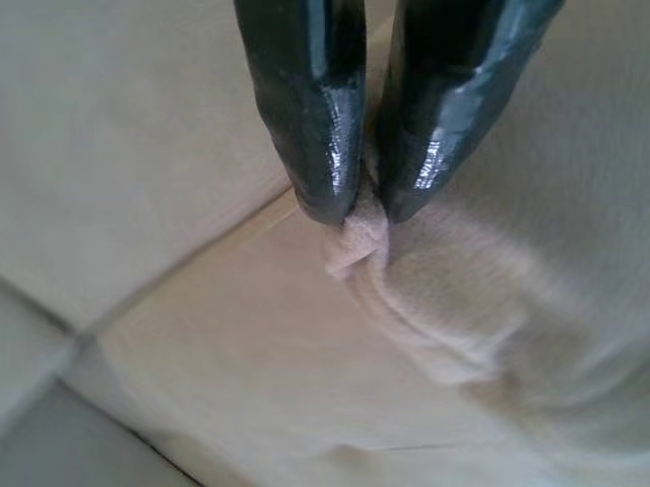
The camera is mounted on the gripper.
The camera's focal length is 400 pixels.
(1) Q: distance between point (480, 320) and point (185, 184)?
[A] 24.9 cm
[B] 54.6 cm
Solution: A
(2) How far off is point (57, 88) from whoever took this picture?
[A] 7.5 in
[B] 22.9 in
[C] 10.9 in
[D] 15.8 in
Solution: C
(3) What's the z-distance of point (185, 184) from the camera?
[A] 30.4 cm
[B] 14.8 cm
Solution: A
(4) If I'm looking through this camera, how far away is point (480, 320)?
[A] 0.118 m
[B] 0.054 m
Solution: A
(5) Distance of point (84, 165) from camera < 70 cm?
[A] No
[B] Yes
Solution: B
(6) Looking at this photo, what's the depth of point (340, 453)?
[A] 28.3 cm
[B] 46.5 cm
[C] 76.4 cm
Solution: B
